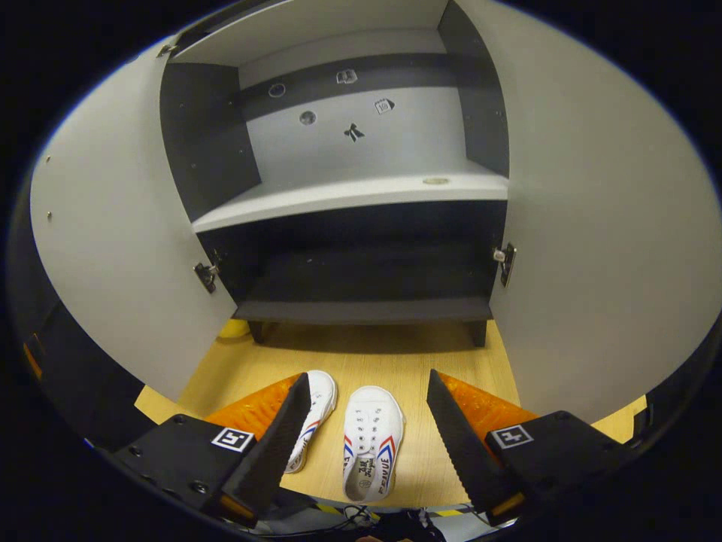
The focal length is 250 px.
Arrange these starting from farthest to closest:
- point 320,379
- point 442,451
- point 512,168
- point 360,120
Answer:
point 360,120 > point 320,379 > point 442,451 > point 512,168

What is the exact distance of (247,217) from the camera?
280 mm

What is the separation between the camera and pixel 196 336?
300 millimetres

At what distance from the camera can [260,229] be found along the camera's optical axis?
1.693 feet

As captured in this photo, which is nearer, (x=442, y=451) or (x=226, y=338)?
(x=442, y=451)

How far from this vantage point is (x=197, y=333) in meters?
0.302

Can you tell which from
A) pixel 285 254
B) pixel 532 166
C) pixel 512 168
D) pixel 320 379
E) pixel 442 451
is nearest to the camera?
pixel 532 166

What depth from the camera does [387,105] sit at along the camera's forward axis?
1.277 feet

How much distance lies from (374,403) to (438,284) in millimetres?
233

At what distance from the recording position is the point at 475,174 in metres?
0.281

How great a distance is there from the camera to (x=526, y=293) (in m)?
0.206

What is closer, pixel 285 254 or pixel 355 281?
pixel 355 281

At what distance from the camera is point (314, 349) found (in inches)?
17.07

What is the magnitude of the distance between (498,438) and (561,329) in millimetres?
146

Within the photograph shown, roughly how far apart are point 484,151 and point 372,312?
0.342 m

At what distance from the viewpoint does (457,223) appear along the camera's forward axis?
0.498 metres

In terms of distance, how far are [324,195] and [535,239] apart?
0.234m

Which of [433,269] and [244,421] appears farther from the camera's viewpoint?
[433,269]

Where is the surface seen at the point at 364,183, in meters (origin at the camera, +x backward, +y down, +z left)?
(-0.297, -0.131, -0.004)

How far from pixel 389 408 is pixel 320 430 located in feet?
0.390

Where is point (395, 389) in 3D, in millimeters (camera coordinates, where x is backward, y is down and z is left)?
(-337, 215, -54)

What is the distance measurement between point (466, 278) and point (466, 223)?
179mm

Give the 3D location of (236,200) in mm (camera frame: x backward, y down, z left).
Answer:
(-389, -151, 234)
